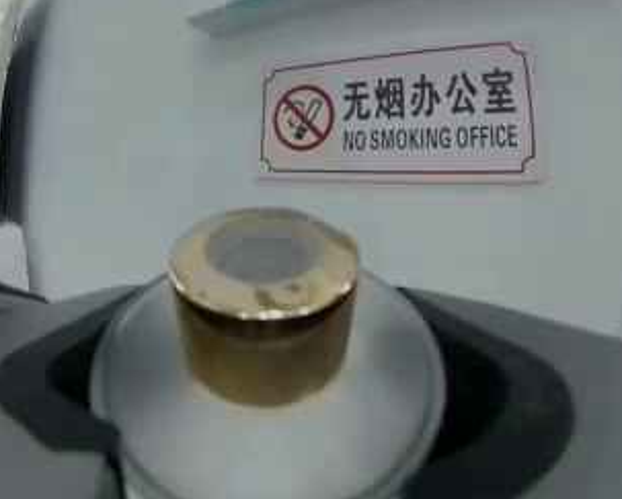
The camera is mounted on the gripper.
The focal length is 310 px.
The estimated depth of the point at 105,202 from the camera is 42 centimeters.
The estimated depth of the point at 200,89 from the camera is 32 centimeters.
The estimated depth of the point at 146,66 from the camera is 35 centimeters.
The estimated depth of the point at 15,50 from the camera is 56 centimeters.
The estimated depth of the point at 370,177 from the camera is 27 centimeters.
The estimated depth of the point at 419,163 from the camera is 25 centimeters.
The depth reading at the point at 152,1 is 32 centimeters.
